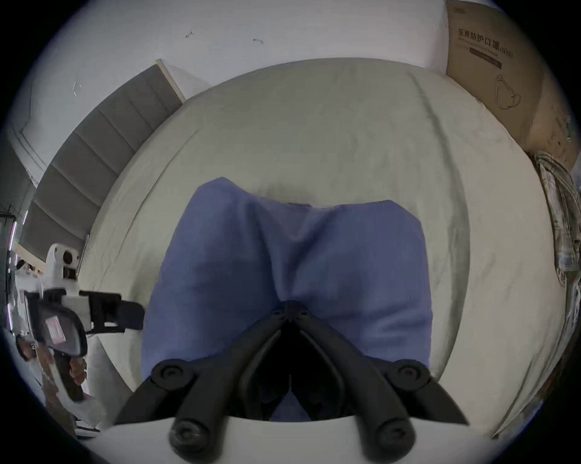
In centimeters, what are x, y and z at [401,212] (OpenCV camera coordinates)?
(9.4, -1.7, 12.5)

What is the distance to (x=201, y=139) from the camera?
292 millimetres

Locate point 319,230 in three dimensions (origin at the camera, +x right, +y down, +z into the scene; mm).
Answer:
(23, -2, 135)

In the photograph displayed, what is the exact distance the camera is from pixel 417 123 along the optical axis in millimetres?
182

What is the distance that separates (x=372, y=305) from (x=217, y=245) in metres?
0.134

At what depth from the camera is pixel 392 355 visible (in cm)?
8.6

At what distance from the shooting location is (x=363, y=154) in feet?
0.563

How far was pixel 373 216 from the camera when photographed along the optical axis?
128 mm

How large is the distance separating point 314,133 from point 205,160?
0.178 metres

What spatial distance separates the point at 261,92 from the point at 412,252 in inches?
18.87

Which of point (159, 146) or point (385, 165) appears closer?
point (385, 165)

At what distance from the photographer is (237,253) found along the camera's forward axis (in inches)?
5.55

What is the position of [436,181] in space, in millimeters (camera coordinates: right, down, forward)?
(158, -55, 136)

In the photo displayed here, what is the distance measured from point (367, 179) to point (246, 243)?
0.131 meters

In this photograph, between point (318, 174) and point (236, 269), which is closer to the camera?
point (236, 269)

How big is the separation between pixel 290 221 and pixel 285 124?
18.4cm

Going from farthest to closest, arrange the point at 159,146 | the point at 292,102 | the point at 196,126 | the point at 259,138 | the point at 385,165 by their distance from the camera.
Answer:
the point at 159,146 → the point at 196,126 → the point at 292,102 → the point at 259,138 → the point at 385,165

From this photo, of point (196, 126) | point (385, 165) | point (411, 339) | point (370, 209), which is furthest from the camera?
point (196, 126)

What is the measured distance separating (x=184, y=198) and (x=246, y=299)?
177 millimetres

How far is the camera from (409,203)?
0.442 feet

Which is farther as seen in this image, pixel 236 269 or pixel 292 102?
pixel 292 102

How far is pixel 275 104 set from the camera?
28.5cm

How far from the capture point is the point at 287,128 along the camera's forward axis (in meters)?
0.228
